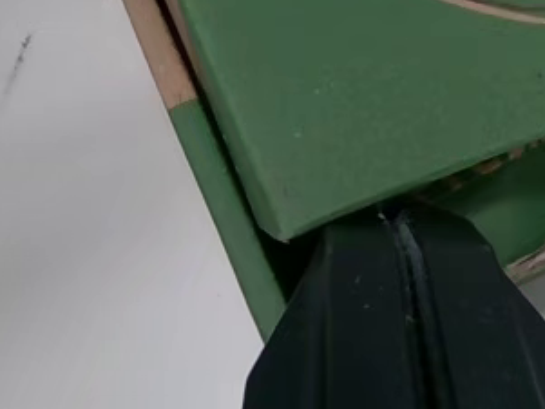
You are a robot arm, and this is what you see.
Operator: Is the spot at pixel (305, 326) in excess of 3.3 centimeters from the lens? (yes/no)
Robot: Yes.
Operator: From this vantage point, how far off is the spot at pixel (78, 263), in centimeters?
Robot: About 18 centimeters from the camera.
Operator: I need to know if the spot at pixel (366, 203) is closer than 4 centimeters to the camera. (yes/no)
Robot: No.
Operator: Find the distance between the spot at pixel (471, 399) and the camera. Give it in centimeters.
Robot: 6 centimeters, roughly.
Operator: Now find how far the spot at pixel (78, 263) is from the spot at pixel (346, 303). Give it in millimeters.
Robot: About 118 millimeters.
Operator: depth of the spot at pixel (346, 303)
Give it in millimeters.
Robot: The spot at pixel (346, 303) sits about 73 millimeters away.
